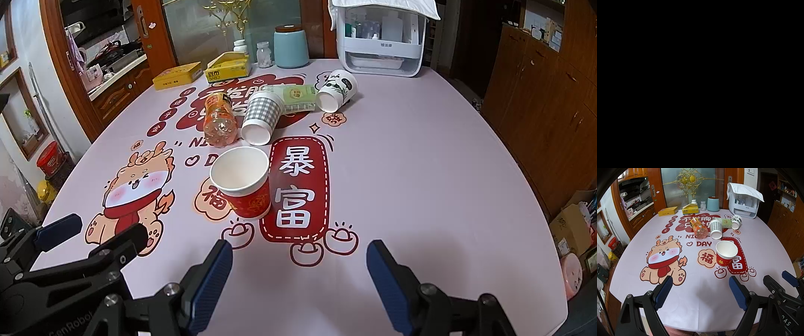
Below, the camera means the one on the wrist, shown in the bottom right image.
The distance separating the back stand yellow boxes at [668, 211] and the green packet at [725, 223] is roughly 0.53 meters.
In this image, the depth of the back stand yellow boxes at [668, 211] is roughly 0.61 meters.
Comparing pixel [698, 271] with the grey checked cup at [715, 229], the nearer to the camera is pixel [698, 271].
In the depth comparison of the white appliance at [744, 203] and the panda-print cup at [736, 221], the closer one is the panda-print cup.
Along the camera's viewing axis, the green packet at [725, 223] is 0.40 meters out.
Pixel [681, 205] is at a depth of 0.70 meters.
